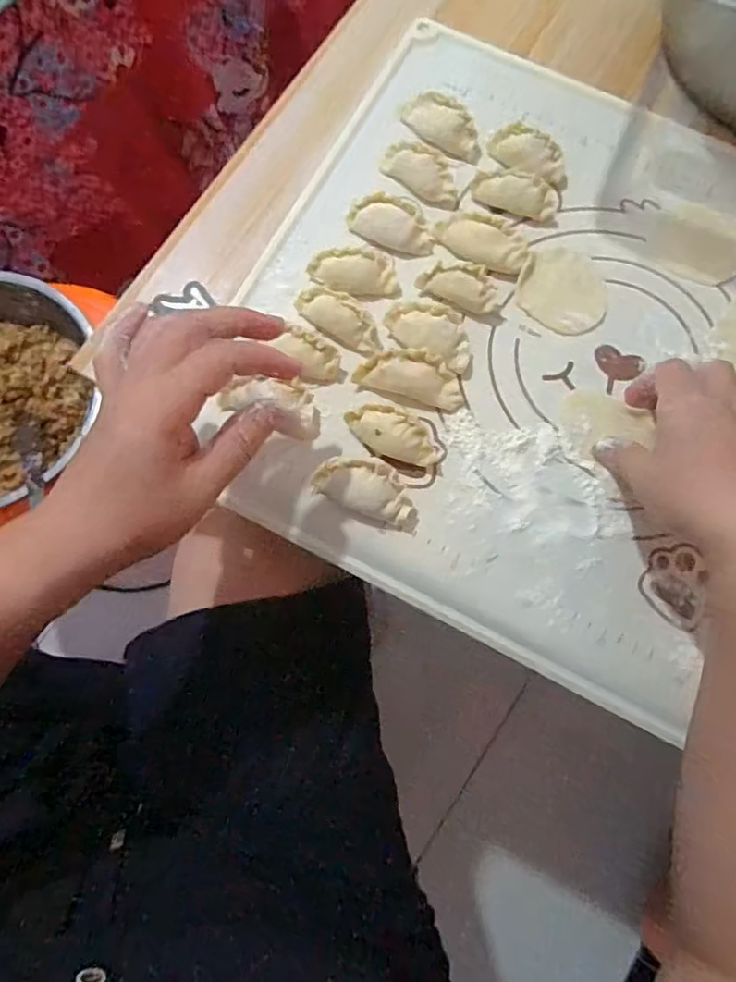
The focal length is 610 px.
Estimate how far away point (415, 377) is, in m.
0.371
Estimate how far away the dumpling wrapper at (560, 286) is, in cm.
40.8
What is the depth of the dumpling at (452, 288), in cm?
39.6
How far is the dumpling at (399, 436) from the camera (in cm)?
37.4
